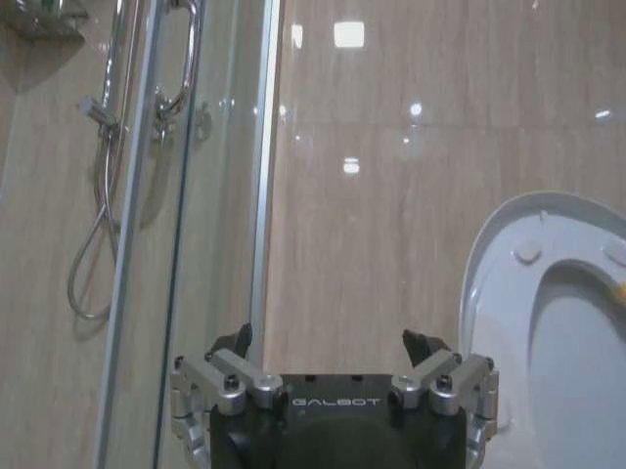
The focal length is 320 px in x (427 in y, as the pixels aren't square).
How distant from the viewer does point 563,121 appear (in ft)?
2.498

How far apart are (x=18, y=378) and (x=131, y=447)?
2.408ft

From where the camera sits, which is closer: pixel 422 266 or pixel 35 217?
pixel 422 266

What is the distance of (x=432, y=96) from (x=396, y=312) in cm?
43.3

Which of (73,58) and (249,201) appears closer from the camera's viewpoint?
(249,201)

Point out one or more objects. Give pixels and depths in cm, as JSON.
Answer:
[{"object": "lid", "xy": [509, 265], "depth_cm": 49.8}]

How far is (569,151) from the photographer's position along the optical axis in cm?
74.4

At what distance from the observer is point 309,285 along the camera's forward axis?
720 millimetres

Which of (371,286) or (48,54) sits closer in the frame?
(371,286)

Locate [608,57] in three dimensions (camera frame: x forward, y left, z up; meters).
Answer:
(0.773, -0.748, 0.346)

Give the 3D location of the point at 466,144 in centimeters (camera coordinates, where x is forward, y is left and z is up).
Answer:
(77.0, -38.1, 17.9)

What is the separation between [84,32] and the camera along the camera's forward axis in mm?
1016

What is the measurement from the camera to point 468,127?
2.559 feet

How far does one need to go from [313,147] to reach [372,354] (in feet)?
1.321

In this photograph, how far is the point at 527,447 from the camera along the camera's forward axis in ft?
1.166

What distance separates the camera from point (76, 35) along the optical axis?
101.3 centimetres

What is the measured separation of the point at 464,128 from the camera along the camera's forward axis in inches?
30.71

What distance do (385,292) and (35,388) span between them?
0.948 metres
